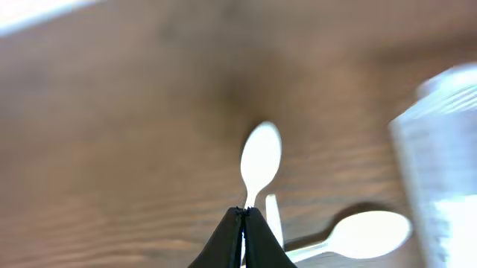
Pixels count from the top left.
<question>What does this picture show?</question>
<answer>A blurry close view shows white utensils, including spoons, on a brown surface, with a pale container at the right and dark gripper tips at the bottom.</answer>
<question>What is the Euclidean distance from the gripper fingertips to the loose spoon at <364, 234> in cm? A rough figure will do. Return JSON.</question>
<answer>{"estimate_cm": 18}</answer>
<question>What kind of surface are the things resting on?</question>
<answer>They are on a brown surface that looks like a wooden table.</answer>
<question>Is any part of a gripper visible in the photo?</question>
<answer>Yes, its dark tips can be seen at the bottom edge.</answer>
